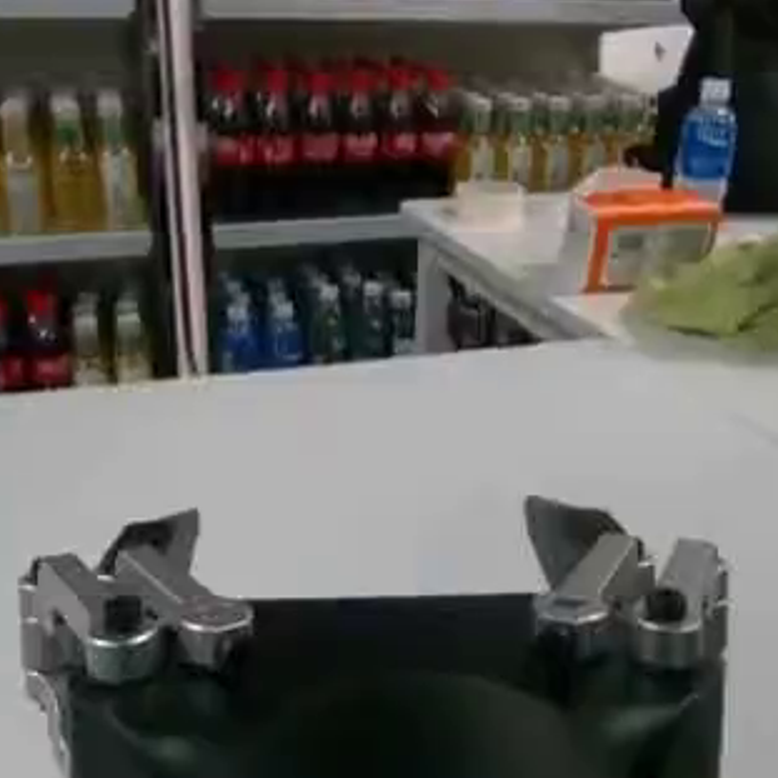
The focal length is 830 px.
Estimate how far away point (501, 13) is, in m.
1.400
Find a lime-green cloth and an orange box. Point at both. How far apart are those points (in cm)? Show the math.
Lime-green cloth: pixel (741, 296), depth ≈ 74.4 cm
Orange box: pixel (641, 231), depth ≈ 86.2 cm
Offset in the image plane ≈ 9.0 cm
Depth offset = 86.2 - 74.4 = 11.8 cm
Distance = sqrt(offset in the image plane^2 + depth offset^2) = sqrt(9.0^2 + 11.8^2) = 14.8 cm
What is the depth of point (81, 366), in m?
1.381
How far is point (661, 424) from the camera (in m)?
0.595
